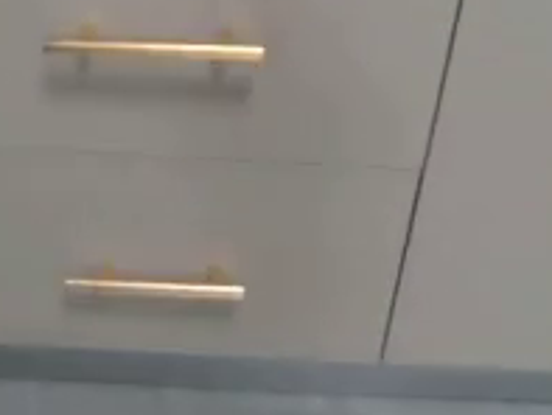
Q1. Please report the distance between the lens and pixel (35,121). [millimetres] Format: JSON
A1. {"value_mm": 697}

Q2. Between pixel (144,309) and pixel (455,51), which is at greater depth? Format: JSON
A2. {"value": "pixel (144,309)"}

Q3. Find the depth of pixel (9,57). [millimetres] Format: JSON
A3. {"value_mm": 657}

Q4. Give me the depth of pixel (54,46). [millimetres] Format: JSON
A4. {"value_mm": 645}

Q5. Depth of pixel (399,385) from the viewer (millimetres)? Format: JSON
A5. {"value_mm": 955}

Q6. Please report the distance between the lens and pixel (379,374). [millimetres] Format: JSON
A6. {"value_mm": 937}

